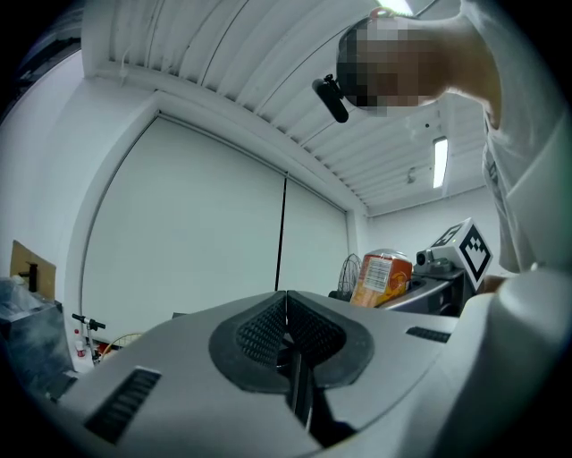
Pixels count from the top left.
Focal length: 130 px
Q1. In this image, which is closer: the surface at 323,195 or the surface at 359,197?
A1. the surface at 323,195

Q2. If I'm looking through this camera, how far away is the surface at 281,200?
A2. 1.7 meters

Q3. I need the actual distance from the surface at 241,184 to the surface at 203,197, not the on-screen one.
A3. 0.4 meters

